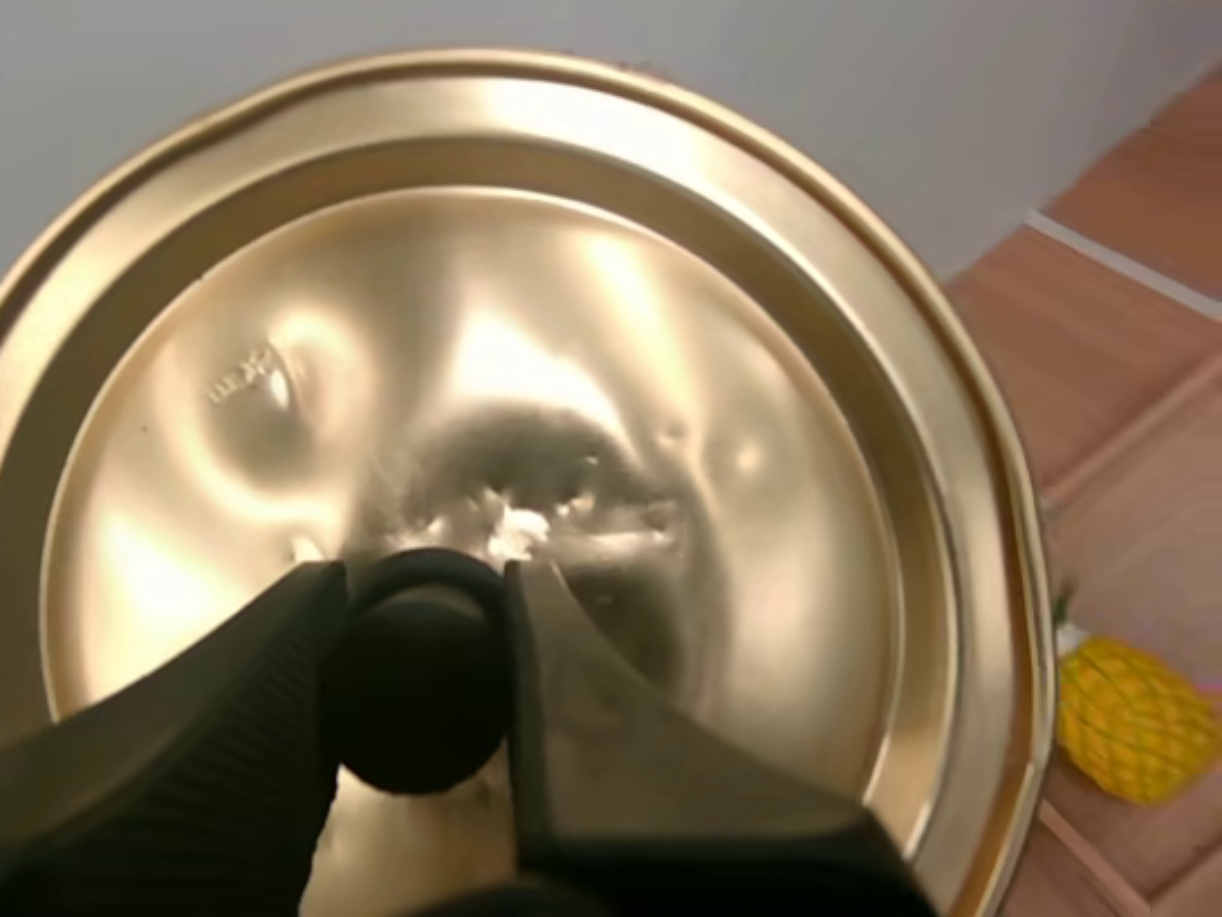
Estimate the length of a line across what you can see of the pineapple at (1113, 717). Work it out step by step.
Real size ≈ 5.7 cm
Edges: (1078, 765), (1158, 659)
Apparent size = √((1158 − 1078)² + (765 − 659)²) = 133 px
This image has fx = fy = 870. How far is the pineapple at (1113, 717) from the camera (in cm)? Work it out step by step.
Distance = focal length × real size / apparent size = 870 × 5.7 / 133 = 37.3 cm
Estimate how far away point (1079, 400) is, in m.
0.512
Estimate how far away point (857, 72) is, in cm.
42.5
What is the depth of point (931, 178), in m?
0.512
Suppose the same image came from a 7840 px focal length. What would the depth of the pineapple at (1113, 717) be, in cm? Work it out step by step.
Distance = focal length × real size / apparent size = 7840 × 5.7 / 133 = 336.0 cm
